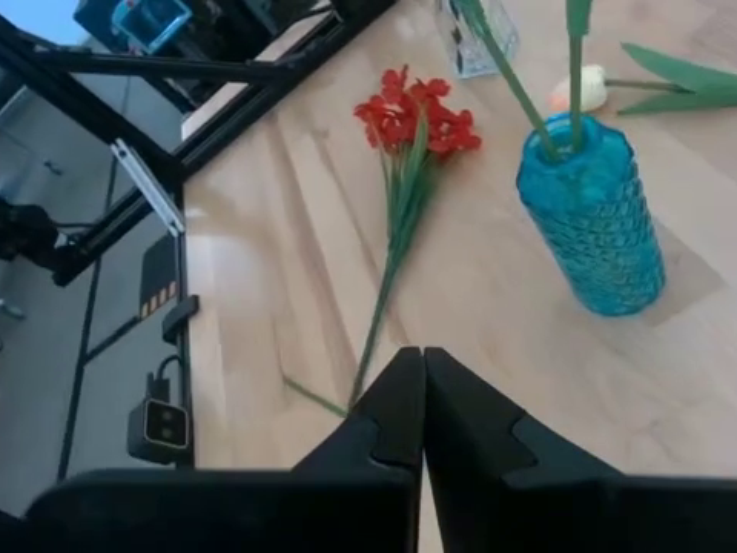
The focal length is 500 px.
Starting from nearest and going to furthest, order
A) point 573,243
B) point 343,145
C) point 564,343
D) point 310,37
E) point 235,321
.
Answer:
point 573,243
point 564,343
point 235,321
point 343,145
point 310,37

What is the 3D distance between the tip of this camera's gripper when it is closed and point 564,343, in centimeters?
23.3

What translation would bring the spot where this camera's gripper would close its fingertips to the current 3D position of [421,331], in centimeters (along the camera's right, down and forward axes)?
(2.8, 2.2, 27.1)

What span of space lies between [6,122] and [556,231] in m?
5.877

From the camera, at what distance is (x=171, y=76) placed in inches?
25.81

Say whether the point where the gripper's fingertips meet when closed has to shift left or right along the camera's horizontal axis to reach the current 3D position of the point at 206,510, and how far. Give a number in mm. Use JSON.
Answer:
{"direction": "left", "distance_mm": 24}

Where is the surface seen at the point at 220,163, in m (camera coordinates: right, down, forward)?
(-0.212, -0.162, 0.720)

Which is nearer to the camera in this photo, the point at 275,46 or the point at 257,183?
the point at 257,183

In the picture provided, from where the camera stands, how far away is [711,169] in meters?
0.312

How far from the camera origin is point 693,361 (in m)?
0.266

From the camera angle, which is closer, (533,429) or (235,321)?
(533,429)

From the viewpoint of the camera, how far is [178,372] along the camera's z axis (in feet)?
1.731

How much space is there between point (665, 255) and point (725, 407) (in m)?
0.097

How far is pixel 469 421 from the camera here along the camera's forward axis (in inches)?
2.80

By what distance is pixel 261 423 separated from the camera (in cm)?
42.7

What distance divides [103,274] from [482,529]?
3259mm

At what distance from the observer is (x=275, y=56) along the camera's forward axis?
792 mm

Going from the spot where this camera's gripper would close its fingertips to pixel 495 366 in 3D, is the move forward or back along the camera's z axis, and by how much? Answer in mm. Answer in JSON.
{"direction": "forward", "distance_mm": 222}

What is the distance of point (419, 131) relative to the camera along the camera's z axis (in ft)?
1.432

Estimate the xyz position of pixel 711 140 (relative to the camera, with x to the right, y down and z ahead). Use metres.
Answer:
(0.227, -0.090, 0.321)

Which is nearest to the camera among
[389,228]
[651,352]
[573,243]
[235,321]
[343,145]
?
[573,243]

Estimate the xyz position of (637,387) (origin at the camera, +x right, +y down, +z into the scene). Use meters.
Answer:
(0.152, 0.063, 0.276)

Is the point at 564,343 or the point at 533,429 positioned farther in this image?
the point at 564,343

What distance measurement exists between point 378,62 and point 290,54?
0.180 m

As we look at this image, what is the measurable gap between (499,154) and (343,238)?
0.165 meters

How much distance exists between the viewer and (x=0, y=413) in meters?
2.785

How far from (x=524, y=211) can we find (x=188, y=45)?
267.5 centimetres
